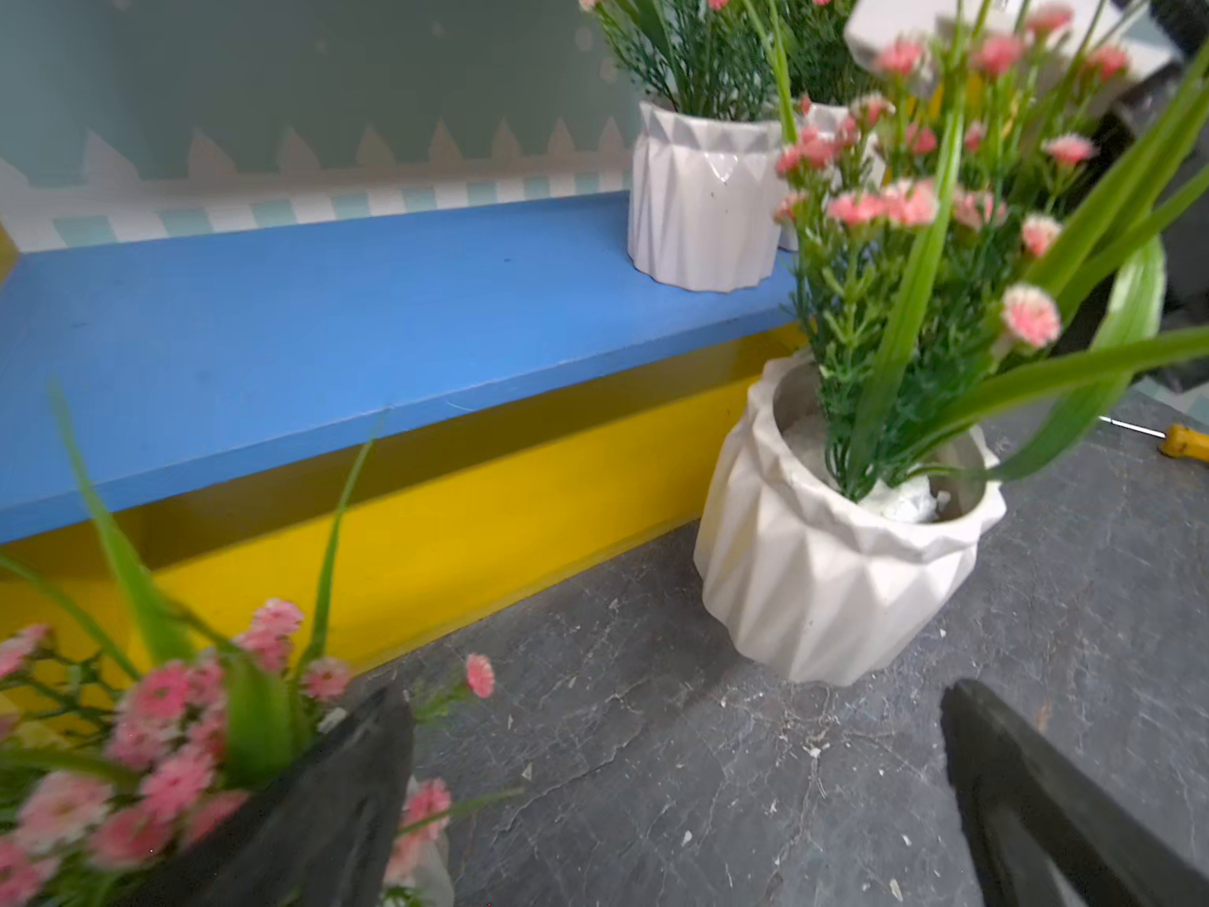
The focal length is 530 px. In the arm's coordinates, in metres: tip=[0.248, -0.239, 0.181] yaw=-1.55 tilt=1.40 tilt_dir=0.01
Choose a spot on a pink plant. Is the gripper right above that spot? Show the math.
Pink plant: at (1031, 318)
Where the gripper would land: below the picture
Gap right in the picture: about 0.060 m
Gap up in the picture: about 0.042 m
Picture right, in the arm's axes = (cos(yaw), sin(yaw)) = (cos(-1.55), sin(-1.55)) = (0.021, -1.000)
Picture up, in the arm's axes = (-sin(yaw), cos(yaw)) = (1.000, 0.021)
Move = gap right * picture right + gap up * picture up = 0.060 * (0.021, -1.000) + 0.042 * (1.000, 0.021) = (0.043, -0.059) m
New position = tip + move = (0.248, -0.239) + (0.043, -0.059) = (0.291, -0.298) m
Length of the move = sqrt(0.043^2 + (-0.059)^2) = 0.073 m
Lined up (within 0.02 m)? 0.073 >= 0.02, so no
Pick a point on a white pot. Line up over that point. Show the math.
White pot: at (706, 187)
Where the gripper would land: below the picture
Gap right in the picture: about 0.013 m
Gap up in the picture: about 0.229 m
Picture right, in the arm's axes = (cos(yaw), sin(yaw)) = (cos(-1.55), sin(-1.55)) = (0.021, -1.000)
Picture up, in the arm's axes = (-sin(yaw), cos(yaw)) = (1.000, 0.021)
Move = gap right * picture right + gap up * picture up = 0.013 * (0.021, -1.000) + 0.229 * (1.000, 0.021) = (0.229, -0.008) m
New position = tip + move = (0.248, -0.239) + (0.229, -0.008) = (0.477, -0.247) m
Length of the move = sqrt(0.229^2 + (-0.008)^2) = 0.229 m
Already lined up (within 0.02 m)? 0.229 >= 0.02, so no
